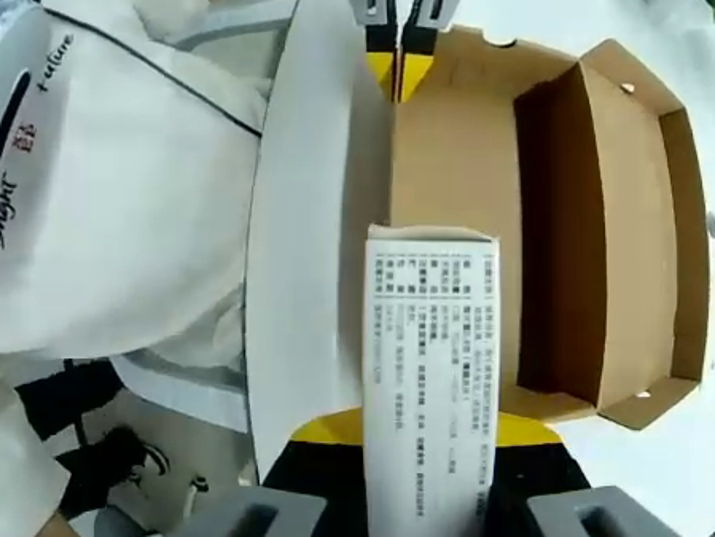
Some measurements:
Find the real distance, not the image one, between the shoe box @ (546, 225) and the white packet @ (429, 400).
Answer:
about 26.6 cm
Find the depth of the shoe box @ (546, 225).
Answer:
about 26.6 cm
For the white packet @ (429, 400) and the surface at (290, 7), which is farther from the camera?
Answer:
the surface at (290, 7)
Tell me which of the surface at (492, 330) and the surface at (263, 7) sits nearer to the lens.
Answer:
the surface at (492, 330)
